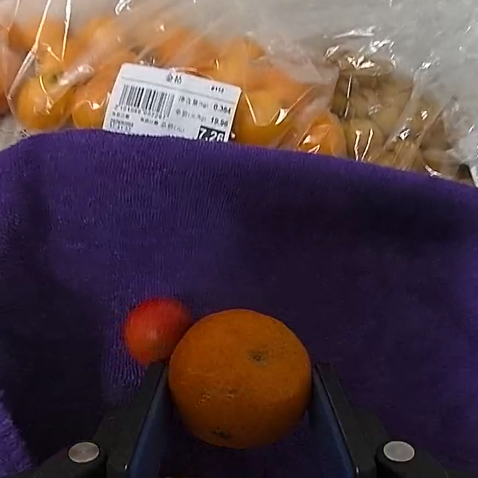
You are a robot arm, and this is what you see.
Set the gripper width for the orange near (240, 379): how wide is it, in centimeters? 3.9 cm.
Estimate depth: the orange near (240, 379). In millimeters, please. 101 mm.
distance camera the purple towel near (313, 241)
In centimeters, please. 16.8 cm.
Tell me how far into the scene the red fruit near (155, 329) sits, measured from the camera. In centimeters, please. 12.1 cm.
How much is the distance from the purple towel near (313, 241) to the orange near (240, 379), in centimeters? 8.4 cm.
